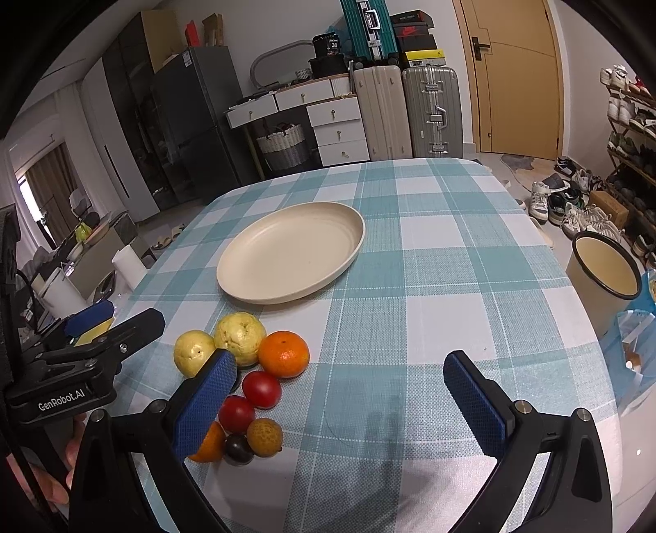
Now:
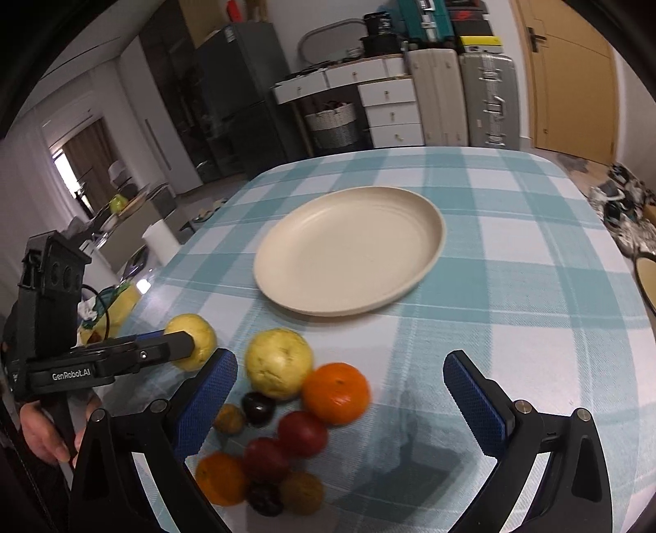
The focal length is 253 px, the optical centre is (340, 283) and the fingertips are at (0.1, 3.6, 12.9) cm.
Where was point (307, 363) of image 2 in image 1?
[260, 335]
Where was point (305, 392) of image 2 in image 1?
[260, 355]
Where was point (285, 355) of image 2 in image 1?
[243, 328]
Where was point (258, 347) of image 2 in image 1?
[223, 324]
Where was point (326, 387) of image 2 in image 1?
[274, 347]
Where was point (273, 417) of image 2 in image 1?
[238, 379]
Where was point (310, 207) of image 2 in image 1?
[259, 224]
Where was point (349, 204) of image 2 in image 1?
[291, 219]
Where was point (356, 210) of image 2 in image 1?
[296, 223]
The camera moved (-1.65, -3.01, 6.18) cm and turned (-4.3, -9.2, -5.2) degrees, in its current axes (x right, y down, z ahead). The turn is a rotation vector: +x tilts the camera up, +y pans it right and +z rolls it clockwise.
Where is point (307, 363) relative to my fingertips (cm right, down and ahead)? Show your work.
Match in image 1: (260, 335)
Lens distortion: small
Corrected for the turn = (260, 335) rotated by (4.3, 9.2, 5.2) degrees = (300, 309)
Shift in y = 309 − 363 = -54 px
Pixels from centre = 309 − 283 = 26 px
Depth = (focal length × move down − pixels from centre × move ahead) ÷ shift = (253 × (-3.01) − 26 × 6.18) ÷ (-54) = (-761.53 − 160.68) ÷ (-54) = -922.21 ÷ (-54) = 17.1 cm
Right of the camera ≈ -2.3 cm
Down from the camera ≈ 5.7 cm
From the fingertips = (right, down, depth) − fingertips = (-2.3, 5.7, 17.1) − (0.1, 3.6, 12.9) = (-2.4, 2.1, 4.2) cm
If I closed now, would that point be between the fingertips? no
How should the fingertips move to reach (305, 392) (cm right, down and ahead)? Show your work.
Match in image 1: (260, 355)
Lens distortion: small
Corrected for the turn = (260, 355) rotated by (4.3, 9.2, 5.2) degrees = (299, 327)
Shift in y = 327 − 392 = -65 px
Pixels from centre = 327 − 283 = 44 px
Depth = (focal length × move down − pixels from centre × move ahead) ÷ shift = (253 × (-3.01) − 44 × 6.18) ÷ (-65) = (-761.53 − 271.92) ÷ (-65) = -1033.45 ÷ (-65) = 15.9 cm
Right of the camera ≈ -2.4 cm
Down from the camera ≈ 7.4 cm
From the fingertips = (right, down, depth) − fingertips = (-2.4, 7.4, 15.9) − (0.1, 3.6, 12.9) = (-2.5, 3.8, 3.0) cm
If I closed now, would that point be between the fingertips? no
